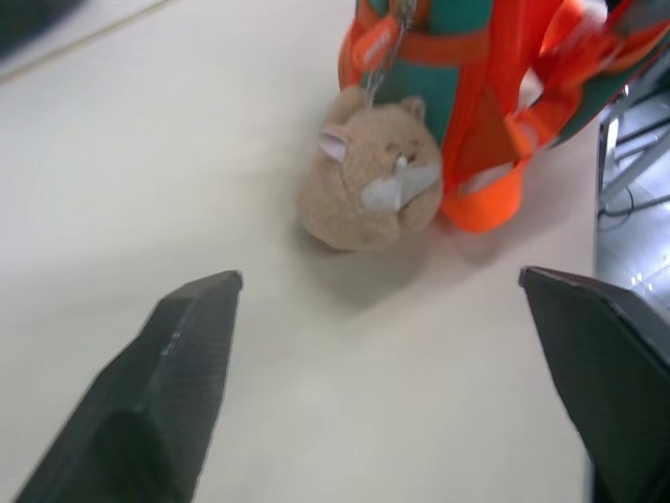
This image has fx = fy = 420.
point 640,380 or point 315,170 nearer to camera point 640,380
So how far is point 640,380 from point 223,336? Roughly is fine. 3 in
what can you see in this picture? a plush keychain, an orange and green fabric item, a white table, gripper fingers
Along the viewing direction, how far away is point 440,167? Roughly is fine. 8 in
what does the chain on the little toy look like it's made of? shiny metal
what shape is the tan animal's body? it's round and chubby, like a ball.
